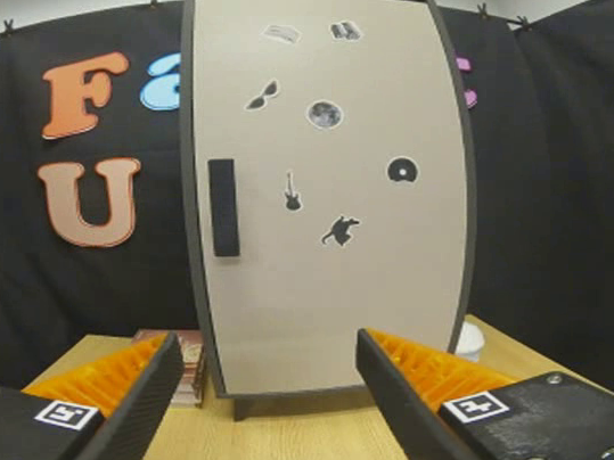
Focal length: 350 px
Prompt: What's the z-distance of pixel 409,140 from the camera, in inches? Tell me briefly.
Response: Depth: 17.8 in.

Prompt: How far does the camera sit from pixel 250,65, in inches? Tell me briefly.
Response: 15.9 in.

Prompt: What's the straight distance from pixel 83,62 over to pixel 434,67, in inches? Tell me briefly.
Response: roughly 36.9 in

Prompt: Tell me how far into the scene pixel 434,67 sits, measured from the camera. Answer in inches. Tell me briefly.
Response: Maybe 17.3 in.

Prompt: How much farther away does pixel 83,62 sit than pixel 304,115, in inches? Answer in a sentence.
Response: I'd say 11.8 in.

Prompt: What's the distance to pixel 367,128 from the camera position, in inches? Answer in a sentence.
Response: That's 17.4 in.

Prompt: Please report the distance between the lens and pixel 390,366. Answer in inches. Tell me briefly.
Response: 4.6 in or so.

